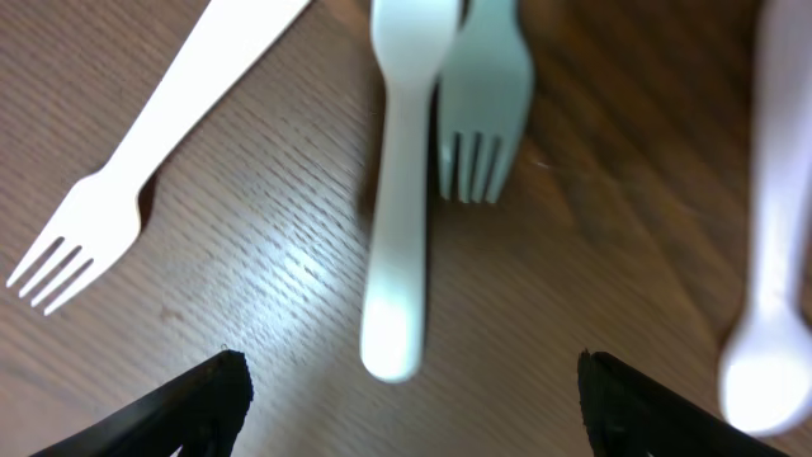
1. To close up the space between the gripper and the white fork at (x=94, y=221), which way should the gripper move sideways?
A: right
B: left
B
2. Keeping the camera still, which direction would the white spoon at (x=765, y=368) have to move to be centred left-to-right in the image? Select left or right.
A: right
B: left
B
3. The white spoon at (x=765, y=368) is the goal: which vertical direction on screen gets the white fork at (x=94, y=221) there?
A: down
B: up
A
